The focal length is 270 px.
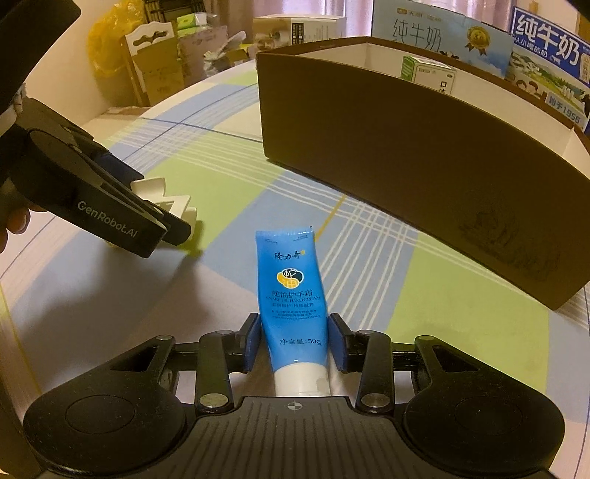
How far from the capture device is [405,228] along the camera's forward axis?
0.736 ft

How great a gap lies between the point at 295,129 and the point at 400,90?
108 millimetres

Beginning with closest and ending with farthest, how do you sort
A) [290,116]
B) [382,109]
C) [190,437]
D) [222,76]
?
[190,437] → [382,109] → [290,116] → [222,76]

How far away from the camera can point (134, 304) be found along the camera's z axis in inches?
7.03

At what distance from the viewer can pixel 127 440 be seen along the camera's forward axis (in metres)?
0.038

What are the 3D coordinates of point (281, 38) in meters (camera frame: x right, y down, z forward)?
(-0.027, -0.453, 0.447)

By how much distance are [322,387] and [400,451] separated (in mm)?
79

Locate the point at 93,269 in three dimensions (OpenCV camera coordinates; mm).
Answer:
(-177, 13, 196)

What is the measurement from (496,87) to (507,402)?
1.305ft

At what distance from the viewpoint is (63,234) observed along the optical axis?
224 millimetres

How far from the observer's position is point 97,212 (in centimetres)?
9.3

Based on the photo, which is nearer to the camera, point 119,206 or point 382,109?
point 119,206

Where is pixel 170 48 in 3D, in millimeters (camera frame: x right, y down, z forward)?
(-530, -883, 840)

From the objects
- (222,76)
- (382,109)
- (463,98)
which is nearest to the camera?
(382,109)

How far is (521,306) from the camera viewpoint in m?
0.171

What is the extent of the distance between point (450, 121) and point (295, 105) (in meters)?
0.129

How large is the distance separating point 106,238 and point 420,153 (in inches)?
7.87

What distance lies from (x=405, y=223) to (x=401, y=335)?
105mm

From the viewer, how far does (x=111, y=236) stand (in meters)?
0.104

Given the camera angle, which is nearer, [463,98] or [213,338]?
[213,338]

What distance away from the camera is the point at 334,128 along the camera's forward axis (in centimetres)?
20.8

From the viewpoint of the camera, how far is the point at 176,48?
0.846 meters

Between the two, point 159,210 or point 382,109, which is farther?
point 382,109
